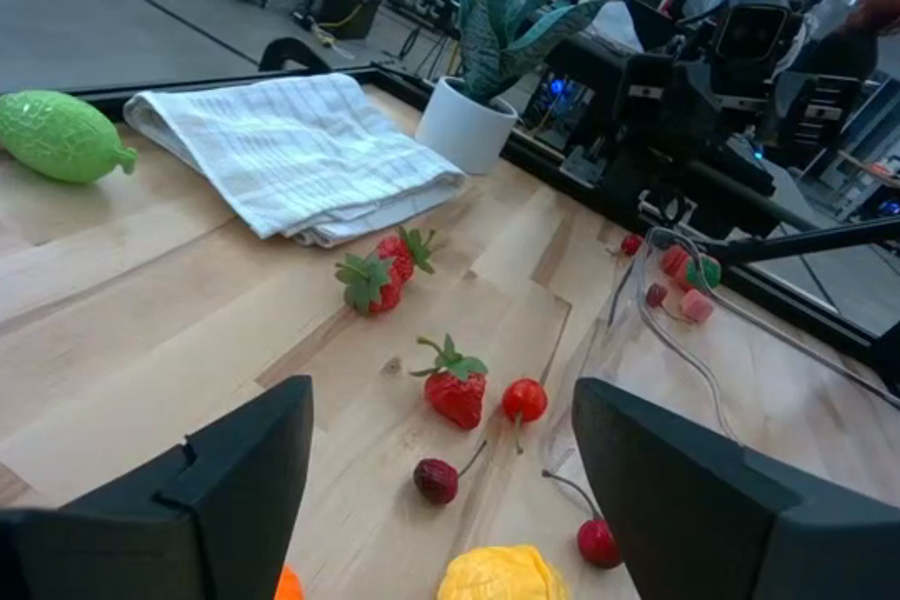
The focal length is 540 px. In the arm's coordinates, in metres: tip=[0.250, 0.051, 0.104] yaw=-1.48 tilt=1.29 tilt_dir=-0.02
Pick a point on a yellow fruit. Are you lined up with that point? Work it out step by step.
Yellow fruit: pixel (497, 574)
Where the gripper would land if lowered straight down: below the picture
Error right in the picture ≈ 0.064 m
Error up in the picture ≈ 0.020 m
Picture right, in the arm's axes = (cos(yaw), sin(yaw)) = (cos(-1.48), sin(-1.48)) = (0.091, -0.996)
Picture up, in the arm's axes = (-sin(yaw), cos(yaw)) = (0.996, 0.091)
Move = error right × picture right + error up × picture up = 0.064 × (0.091, -0.996) + 0.020 × (0.996, 0.091) = (0.026, -0.062) m
New position = tip + move = (0.250, 0.051) + (0.026, -0.062) = (0.276, -0.011) m
Distance to move = √(0.026² + (-0.062)²) = 0.067 m
Lined up (within 0.02 m)? 0.067 ≥ 0.02, so no
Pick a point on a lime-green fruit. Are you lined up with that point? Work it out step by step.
Lime-green fruit: pixel (52, 130)
Where the gripper would land if lowered straight down: below the picture
Error right in the picture ≈ -0.178 m
Error up in the picture ≈ 0.212 m
Picture right, in the arm's axes = (cos(yaw), sin(yaw)) = (cos(-1.48), sin(-1.48)) = (0.091, -0.996)
Picture up, in the arm's axes = (-sin(yaw), cos(yaw)) = (0.996, 0.091)
Move = error right × picture right + error up × picture up = -0.178 × (0.091, -0.996) + 0.212 × (0.996, 0.091) = (0.195, 0.197) m
New position = tip + move = (0.250, 0.051) + (0.195, 0.197) = (0.445, 0.248) m
Distance to move = √(0.195² + 0.197²) = 0.277 m
Lined up (within 0.02 m)? 0.277 ≥ 0.02, so no
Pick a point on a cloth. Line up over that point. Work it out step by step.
Cloth: pixel (279, 119)
Where the gripper would land if lowered straight down: below the picture
Error right in the picture ≈ -0.079 m
Error up in the picture ≈ 0.380 m
Picture right, in the arm's axes = (cos(yaw), sin(yaw)) = (cos(-1.48), sin(-1.48)) = (0.091, -0.996)
Picture up, in the arm's axes = (-sin(yaw), cos(yaw)) = (0.996, 0.091)
Move = error right × picture right + error up × picture up = -0.079 × (0.091, -0.996) + 0.380 × (0.996, 0.091) = (0.371, 0.113) m
New position = tip + move = (0.250, 0.051) + (0.371, 0.113) = (0.621, 0.164) m
Distance to move = √(0.371² + 0.113²) = 0.388 m
Lined up to begin with (within 0.02 m)? 0.388 ≥ 0.02, so no
